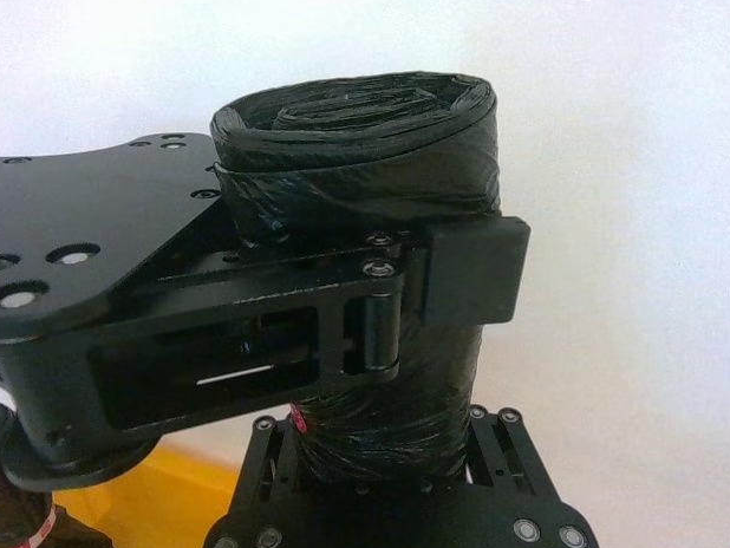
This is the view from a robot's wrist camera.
Tell me the distance between the camera and the garbage bag seen at x=364, y=171.
Answer: around 7.6 centimetres
How far is the spot at x=592, y=211 from me, looking through this camera?
Answer: around 17.4 centimetres
What is the distance between the camera and the spot at x=532, y=340?
Answer: around 20.5 centimetres
From this vantage point, how far off is the spot at x=191, y=261?
Answer: around 7.6 centimetres
For this image, determine the depth of the spot at x=689, y=217.
Answer: around 16.2 centimetres
